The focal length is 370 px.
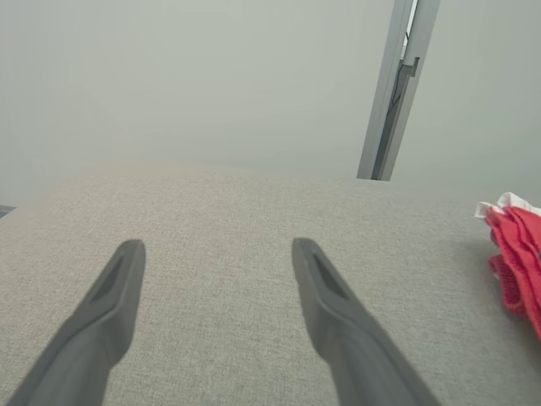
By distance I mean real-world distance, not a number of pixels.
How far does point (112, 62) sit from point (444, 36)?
2.048 feet

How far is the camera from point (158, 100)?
2.479 ft

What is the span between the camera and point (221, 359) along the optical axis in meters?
0.227

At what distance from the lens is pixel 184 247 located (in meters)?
0.323

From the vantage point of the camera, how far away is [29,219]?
1.173 ft

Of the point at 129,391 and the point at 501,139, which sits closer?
the point at 129,391

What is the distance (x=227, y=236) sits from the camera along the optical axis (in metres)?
0.345

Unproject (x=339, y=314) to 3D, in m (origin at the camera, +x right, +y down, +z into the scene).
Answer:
(0.014, 0.022, 0.077)

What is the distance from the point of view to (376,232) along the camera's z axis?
372 millimetres

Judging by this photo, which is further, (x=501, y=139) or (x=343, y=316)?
(x=501, y=139)

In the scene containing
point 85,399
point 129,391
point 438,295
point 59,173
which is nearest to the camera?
point 85,399

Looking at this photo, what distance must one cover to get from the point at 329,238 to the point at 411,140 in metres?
0.489

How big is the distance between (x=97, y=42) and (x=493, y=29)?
0.726 metres

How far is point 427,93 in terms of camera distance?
0.719 metres

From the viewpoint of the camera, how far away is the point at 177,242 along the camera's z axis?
1.088ft

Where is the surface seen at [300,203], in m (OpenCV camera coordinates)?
(0.032, 0.000, 0.422)

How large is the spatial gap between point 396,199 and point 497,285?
15.8 centimetres

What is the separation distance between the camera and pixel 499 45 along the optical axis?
0.668 meters

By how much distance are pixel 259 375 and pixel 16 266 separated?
0.222 m

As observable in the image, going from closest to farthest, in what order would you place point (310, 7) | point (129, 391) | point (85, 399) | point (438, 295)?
point (85, 399) < point (129, 391) < point (438, 295) < point (310, 7)

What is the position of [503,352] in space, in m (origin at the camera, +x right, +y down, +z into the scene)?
(0.148, 0.096, 0.255)

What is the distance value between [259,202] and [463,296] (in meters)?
0.210

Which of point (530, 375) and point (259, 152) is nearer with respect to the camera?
point (530, 375)
